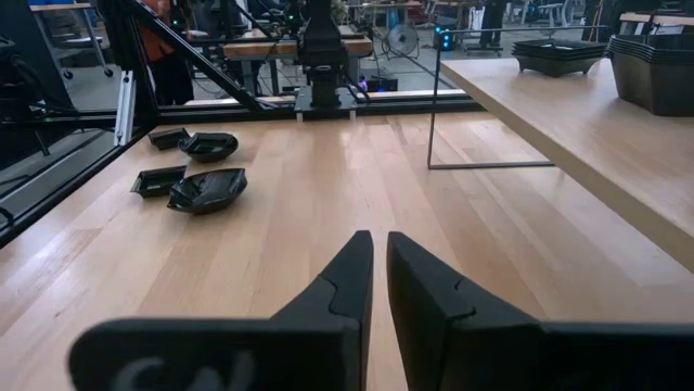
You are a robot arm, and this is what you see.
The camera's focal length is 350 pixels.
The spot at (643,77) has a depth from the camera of 32.4 cm.
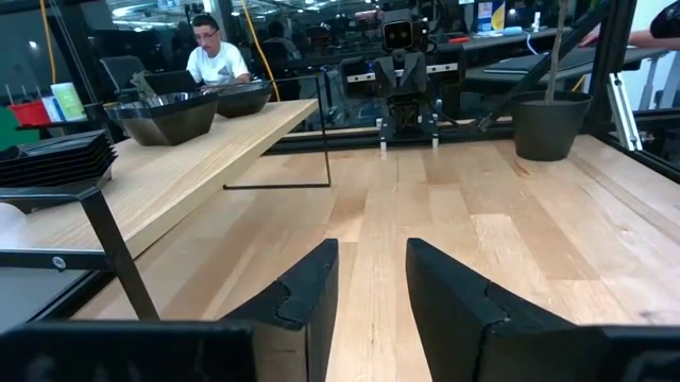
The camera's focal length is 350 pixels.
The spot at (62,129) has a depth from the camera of 240.1 cm.
